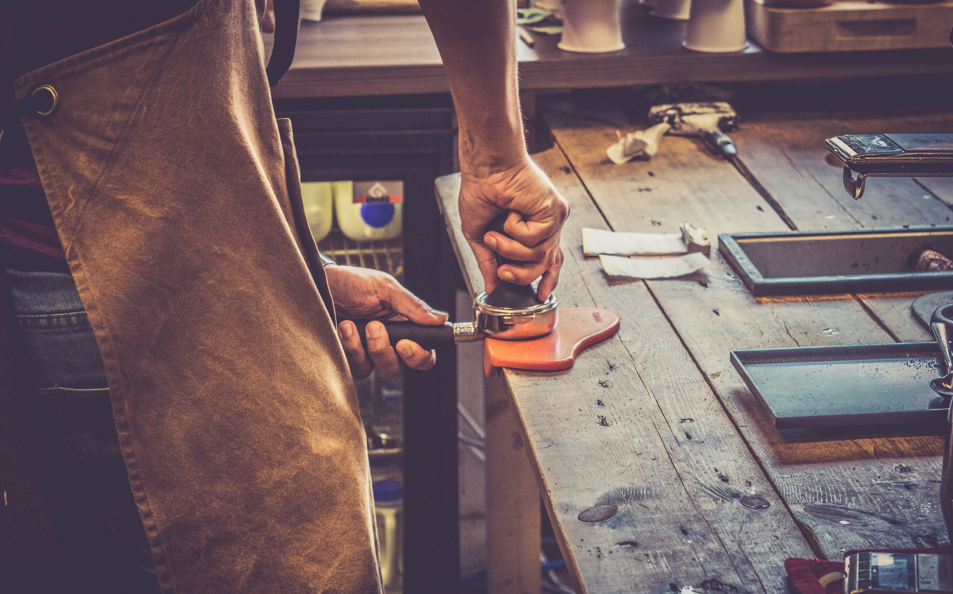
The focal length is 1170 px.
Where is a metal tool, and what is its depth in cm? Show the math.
Pixel: (487, 314)
Edge pixels: (361, 342), (554, 298)
Size in pixels = sqrt((554 - 361)^2 + (342 - 298)^2) = 198 px
Actual size: about 16.9 cm
Distance from the camera = focal length * actual size / size in pixels = 1170 * 16.9 / 198 = 99.9 cm
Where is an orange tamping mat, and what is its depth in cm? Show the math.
Pixel: (554, 342)
Edge pixels: (483, 366), (618, 318)
Size in pixels = sqrt((618 - 483)^2 + (366 - 318)^2) = 143 px
Actual size: about 12.0 cm
Distance from the camera = focal length * actual size / size in pixels = 1170 * 12.0 / 143 = 98.2 cm
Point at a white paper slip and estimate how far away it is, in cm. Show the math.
Pixel: (644, 242)
Edge pixels: (582, 242), (707, 241)
Size in pixels = sqrt((707 - 582)^2 + (242 - 241)^2) = 125 px
Actual size: about 12.4 cm
Distance from the camera = focal length * actual size / size in pixels = 1170 * 12.4 / 125 = 116.1 cm
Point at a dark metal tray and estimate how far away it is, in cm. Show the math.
Pixel: (845, 384)
Edge pixels: (744, 380), (942, 399)
Size in pixels = sqrt((942 - 744)^2 + (399 - 380)^2) = 199 px
Actual size: about 15.3 cm
Distance from the camera = focal length * actual size / size in pixels = 1170 * 15.3 / 199 = 90.0 cm
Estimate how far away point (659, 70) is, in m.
1.463
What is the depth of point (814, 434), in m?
0.861
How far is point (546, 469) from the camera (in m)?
0.832
